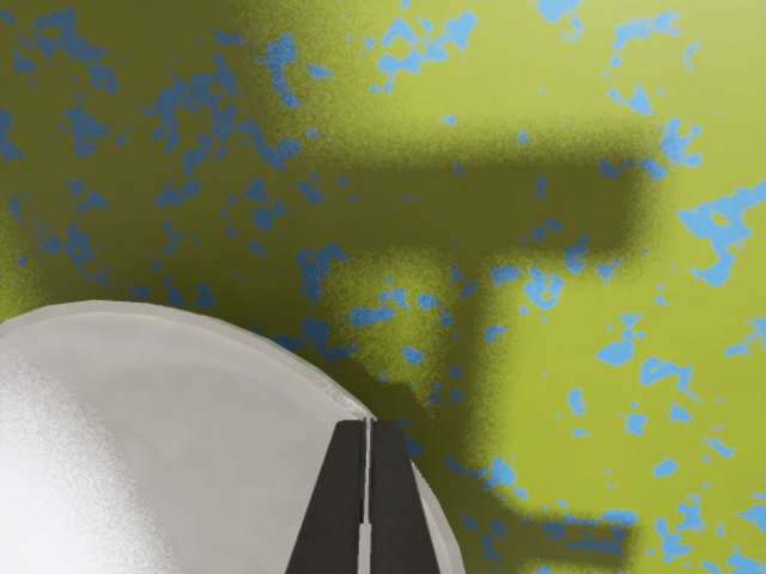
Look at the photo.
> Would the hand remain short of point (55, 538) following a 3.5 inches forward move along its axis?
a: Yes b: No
b: No
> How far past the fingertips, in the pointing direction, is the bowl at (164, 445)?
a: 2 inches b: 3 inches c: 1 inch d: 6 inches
a: 2 inches
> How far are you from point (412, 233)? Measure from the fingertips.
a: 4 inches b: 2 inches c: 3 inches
b: 2 inches
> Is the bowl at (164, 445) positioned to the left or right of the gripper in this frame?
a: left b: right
a: left
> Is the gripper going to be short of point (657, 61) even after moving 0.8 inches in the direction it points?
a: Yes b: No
a: Yes
